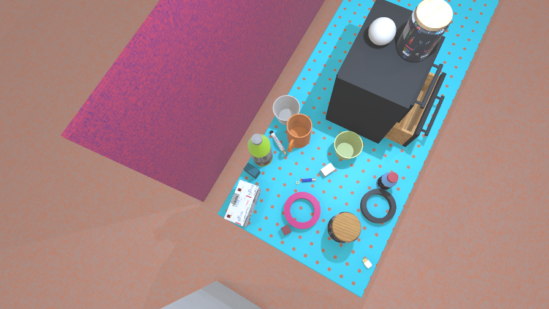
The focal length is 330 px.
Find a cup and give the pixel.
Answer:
[348,145]

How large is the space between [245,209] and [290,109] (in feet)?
1.257

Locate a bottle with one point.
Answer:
(387, 181)

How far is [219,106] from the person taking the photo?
1.472 metres

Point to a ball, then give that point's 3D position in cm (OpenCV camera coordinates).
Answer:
(382, 30), at (26.2, -30.0, 81.1)

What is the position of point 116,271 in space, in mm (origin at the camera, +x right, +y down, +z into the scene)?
(-878, 653, 1856)

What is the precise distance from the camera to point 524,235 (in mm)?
1794

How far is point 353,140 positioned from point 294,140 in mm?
196

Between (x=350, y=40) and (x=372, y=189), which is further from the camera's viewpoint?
(x=350, y=40)

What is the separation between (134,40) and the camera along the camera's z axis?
2.691 ft

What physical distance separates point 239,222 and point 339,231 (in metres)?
0.290

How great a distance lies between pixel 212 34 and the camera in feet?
3.682

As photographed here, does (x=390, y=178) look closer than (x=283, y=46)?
Yes

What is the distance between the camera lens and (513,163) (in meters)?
1.895

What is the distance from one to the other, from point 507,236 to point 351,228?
136.4 centimetres

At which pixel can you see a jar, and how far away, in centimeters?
(424,29), 73.6 centimeters

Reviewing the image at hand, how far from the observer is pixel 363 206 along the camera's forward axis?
1.036m

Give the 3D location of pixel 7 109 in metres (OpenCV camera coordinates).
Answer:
(-1.725, -0.291, 2.152)

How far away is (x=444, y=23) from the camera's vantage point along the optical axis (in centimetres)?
71.9

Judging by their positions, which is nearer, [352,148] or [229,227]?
[352,148]

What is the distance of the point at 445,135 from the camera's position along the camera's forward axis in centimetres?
195.7
